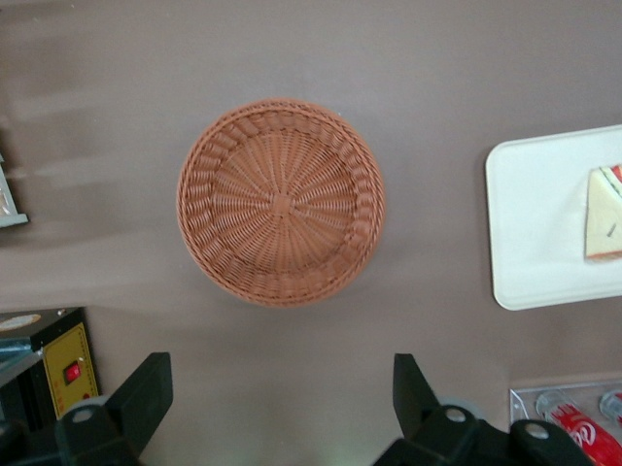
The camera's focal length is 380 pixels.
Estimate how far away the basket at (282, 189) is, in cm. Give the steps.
Physical span: about 29.1 cm
Edges: (280, 99), (280, 306)
Apparent span = 306 - 99 = 207 px
Depth = focal length * physical span / apparent span = 380 * 29.1 / 207 = 53.4 cm
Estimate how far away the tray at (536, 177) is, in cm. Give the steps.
Physical span: about 26.3 cm
Edges: (553, 136), (563, 302)
Apparent span = sqrt((563 - 553)^2 + (302 - 136)^2) = 166 px
Depth = focal length * physical span / apparent span = 380 * 26.3 / 166 = 60.2 cm
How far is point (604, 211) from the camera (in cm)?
58.2
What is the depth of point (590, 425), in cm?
55.1
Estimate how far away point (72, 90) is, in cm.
55.6
